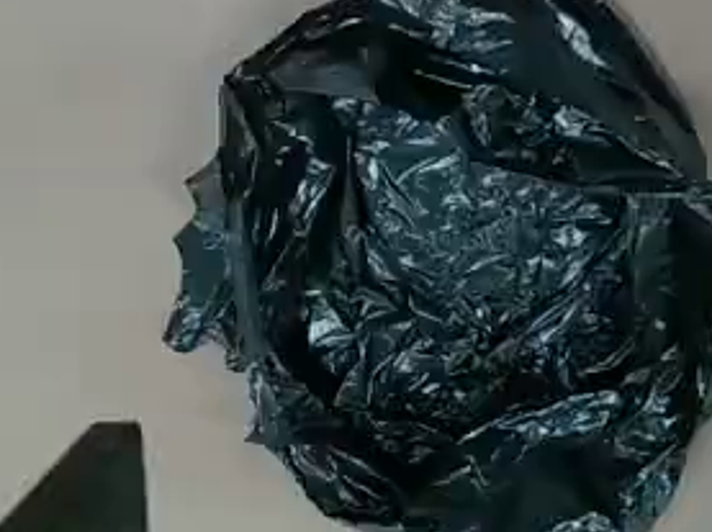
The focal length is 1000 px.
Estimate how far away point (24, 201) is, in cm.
61.6
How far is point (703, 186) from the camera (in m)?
0.50
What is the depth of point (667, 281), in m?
0.60
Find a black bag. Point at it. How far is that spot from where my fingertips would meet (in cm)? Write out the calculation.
Where the fingertips would meet: pixel (442, 443), depth ≈ 15.6 cm
Black bag: pixel (471, 266), depth ≈ 62.3 cm
Ahead = object depth - fingertip depth = 62.3 - 15.6 = 46.7 cm
Right of the fingertips ≈ -0.7 cm
Down from the fingertips ≈ 4.0 cm
Total distance = √(ahead² + right² + down²) = √(46.7² + (-0.7)² + 4.0²) = 46.9 cm
